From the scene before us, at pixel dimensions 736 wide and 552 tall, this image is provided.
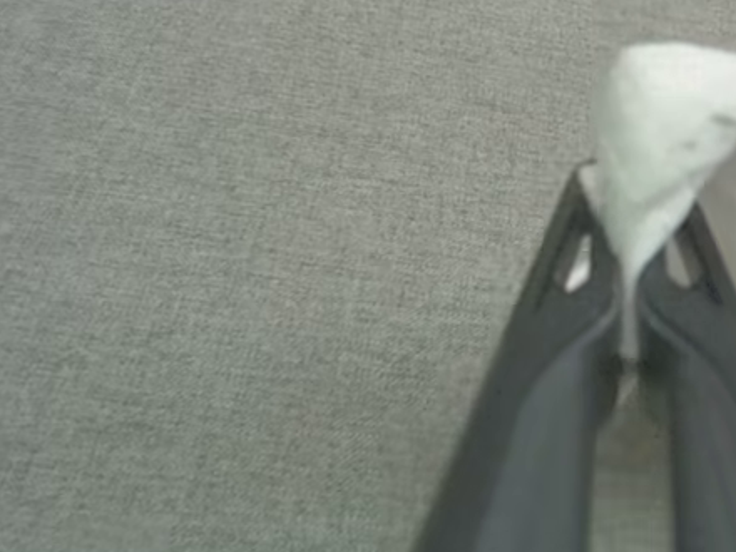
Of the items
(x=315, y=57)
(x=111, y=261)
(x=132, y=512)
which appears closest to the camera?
(x=132, y=512)

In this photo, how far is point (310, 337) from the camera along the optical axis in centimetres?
18.7

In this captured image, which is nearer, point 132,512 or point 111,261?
point 132,512

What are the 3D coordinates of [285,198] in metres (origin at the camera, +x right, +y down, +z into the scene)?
(-0.019, -0.019, 0.203)

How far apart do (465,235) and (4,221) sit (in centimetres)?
9.9

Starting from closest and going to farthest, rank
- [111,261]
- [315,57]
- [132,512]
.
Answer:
[132,512]
[111,261]
[315,57]

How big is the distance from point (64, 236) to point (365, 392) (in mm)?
74

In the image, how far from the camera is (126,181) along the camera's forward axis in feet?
0.68

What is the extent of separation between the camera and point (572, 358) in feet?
0.24

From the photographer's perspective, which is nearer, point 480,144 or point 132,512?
point 132,512

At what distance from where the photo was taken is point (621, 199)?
3.14 inches

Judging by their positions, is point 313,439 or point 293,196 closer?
point 313,439

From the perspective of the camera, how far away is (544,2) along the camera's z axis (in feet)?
0.78

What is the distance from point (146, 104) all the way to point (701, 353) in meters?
0.18

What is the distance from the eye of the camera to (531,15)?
0.763 feet

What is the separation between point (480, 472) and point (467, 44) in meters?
0.18

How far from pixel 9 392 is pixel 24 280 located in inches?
0.96

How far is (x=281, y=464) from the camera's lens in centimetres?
17.6

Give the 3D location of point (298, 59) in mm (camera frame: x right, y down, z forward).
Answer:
(-19, -58, 224)

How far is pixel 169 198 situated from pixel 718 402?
15.8 centimetres

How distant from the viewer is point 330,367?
7.23 inches

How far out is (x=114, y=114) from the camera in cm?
21.6

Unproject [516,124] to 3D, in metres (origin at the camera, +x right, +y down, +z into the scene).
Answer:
(0.038, -0.039, 0.212)
